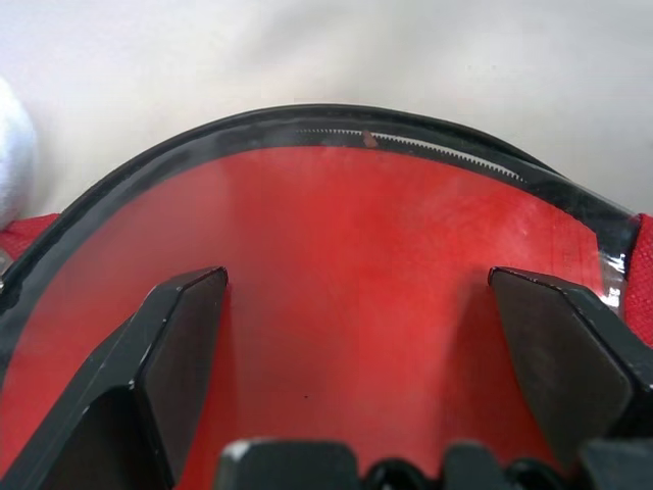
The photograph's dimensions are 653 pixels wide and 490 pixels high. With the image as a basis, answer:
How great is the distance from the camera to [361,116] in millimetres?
126

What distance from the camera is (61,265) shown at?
110 mm

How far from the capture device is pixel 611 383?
61mm

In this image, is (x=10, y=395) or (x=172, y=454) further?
(x=10, y=395)

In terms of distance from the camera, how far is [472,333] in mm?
98

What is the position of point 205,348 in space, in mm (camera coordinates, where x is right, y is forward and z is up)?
(-27, 89, -22)

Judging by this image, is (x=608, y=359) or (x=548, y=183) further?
(x=548, y=183)

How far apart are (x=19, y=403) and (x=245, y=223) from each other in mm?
71

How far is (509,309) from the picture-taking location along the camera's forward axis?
3.71 inches

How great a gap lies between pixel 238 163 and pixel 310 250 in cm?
3.7

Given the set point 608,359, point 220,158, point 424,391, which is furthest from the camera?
point 220,158

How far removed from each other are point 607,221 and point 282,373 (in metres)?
0.094

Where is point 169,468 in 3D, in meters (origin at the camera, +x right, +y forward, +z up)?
(-0.026, 0.065, -0.036)

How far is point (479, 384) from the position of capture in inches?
3.61

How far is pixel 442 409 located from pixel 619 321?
0.133 feet

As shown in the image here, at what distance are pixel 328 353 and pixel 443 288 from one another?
3.4 cm

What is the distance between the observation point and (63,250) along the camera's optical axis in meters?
0.111

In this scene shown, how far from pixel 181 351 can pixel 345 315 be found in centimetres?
4.3

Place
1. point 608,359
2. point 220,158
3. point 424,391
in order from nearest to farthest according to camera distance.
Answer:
point 608,359 < point 424,391 < point 220,158

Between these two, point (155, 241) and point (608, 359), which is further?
point (155, 241)

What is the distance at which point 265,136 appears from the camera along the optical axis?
0.126 metres

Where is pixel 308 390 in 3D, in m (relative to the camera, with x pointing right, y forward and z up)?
(-0.004, 0.093, -0.033)

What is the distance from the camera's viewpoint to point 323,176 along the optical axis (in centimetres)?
12.0
